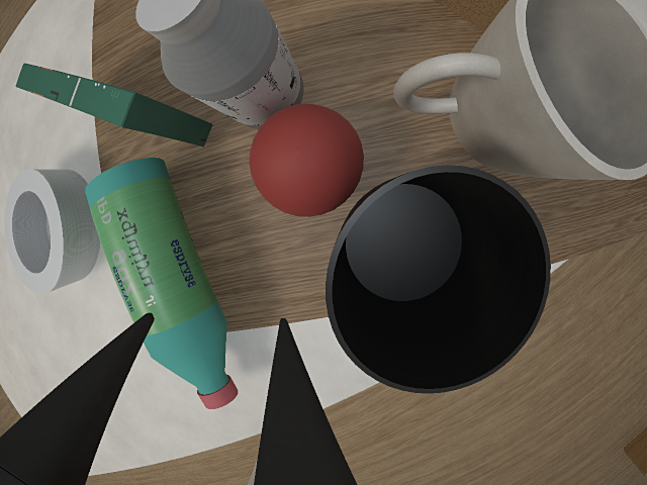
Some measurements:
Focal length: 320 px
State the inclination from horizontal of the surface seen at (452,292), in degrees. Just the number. 88
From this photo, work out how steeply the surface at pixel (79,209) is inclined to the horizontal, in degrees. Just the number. 90
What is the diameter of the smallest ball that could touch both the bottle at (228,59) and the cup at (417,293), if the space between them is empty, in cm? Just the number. 7.3
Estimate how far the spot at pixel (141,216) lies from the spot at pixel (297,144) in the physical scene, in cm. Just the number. 10.8
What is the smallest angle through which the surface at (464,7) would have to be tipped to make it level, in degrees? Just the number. 90
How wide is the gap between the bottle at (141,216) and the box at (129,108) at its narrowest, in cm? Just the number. 1.7
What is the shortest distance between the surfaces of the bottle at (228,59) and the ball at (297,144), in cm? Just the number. 0.4
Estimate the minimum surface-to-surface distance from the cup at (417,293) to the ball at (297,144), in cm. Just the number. 0.5
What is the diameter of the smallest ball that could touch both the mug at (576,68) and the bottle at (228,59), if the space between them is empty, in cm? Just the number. 5.8
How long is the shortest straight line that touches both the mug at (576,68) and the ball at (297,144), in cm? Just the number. 2.8
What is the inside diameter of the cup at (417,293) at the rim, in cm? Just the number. 8.7
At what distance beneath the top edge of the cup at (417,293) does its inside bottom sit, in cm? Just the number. 10.4
